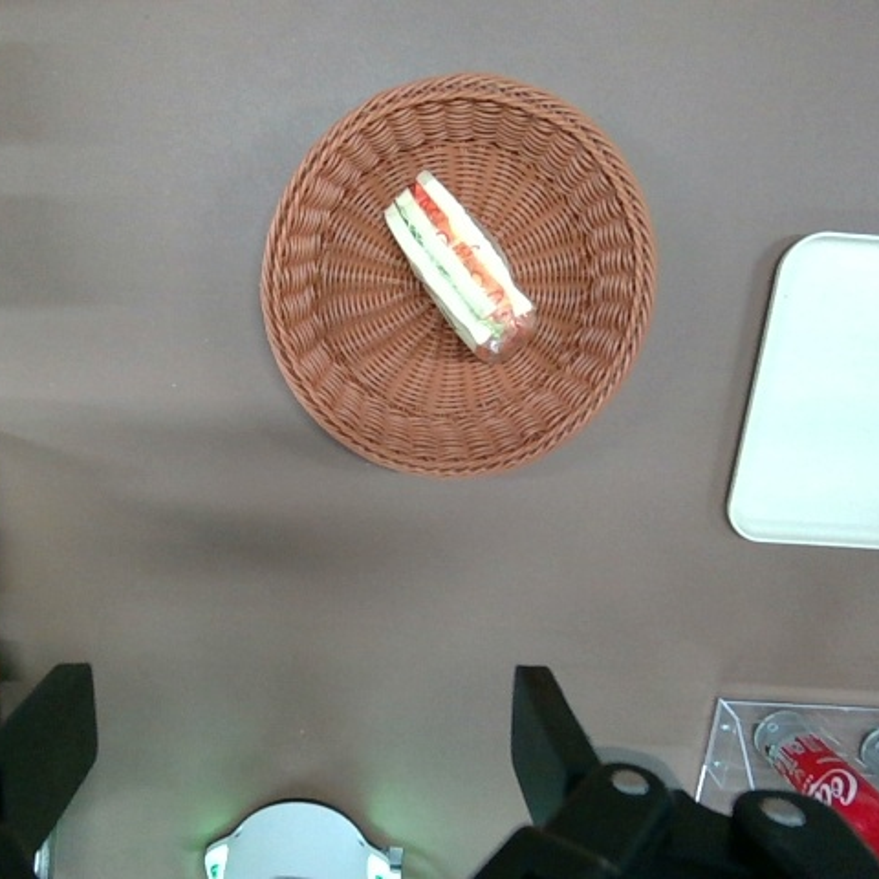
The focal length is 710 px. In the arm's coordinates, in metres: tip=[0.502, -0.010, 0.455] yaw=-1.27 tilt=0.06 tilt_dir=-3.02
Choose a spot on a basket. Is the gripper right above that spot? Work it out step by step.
Basket: pixel (370, 358)
Where the gripper would land: (349, 392)
Error right in the image ≈ 0.018 m
Error up in the image ≈ 0.027 m
Image right, in the arm's axes = (cos(yaw), sin(yaw)) = (cos(-1.27), sin(-1.27)) = (0.296, -0.955)
Image up, in the arm's axes = (-sin(yaw), cos(yaw)) = (0.955, 0.296)
Move = error right × image right + error up × image up = 0.018 × (0.296, -0.955) + 0.027 × (0.955, 0.296) = (0.031, -0.009) m
New position = tip + move = (0.502, -0.010) + (0.031, -0.009) = (0.533, -0.019) m
Distance to move = √(0.031² + (-0.009)²) = 0.032 m
Lined up (within 0.02 m)? 0.032 ≥ 0.02, so no
